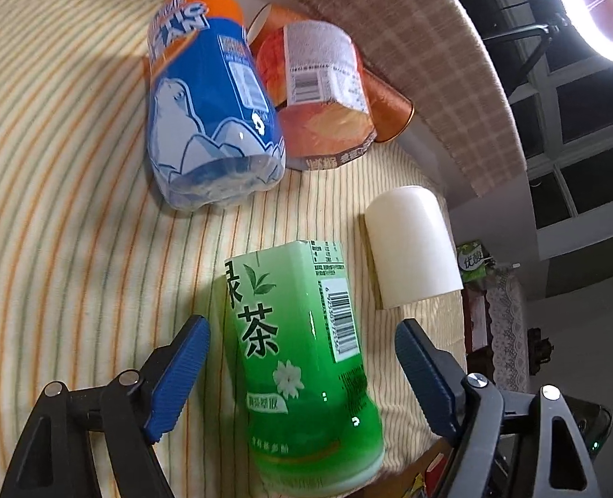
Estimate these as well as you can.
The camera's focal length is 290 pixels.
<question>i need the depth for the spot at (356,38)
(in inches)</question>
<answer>10 in</answer>
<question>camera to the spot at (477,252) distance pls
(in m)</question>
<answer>0.75 m</answer>
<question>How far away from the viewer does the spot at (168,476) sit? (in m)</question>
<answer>0.09 m</answer>
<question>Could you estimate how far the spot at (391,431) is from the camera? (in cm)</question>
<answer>22 cm</answer>
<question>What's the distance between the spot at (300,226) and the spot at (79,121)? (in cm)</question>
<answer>16 cm</answer>
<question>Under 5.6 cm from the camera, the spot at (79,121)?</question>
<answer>Nope</answer>
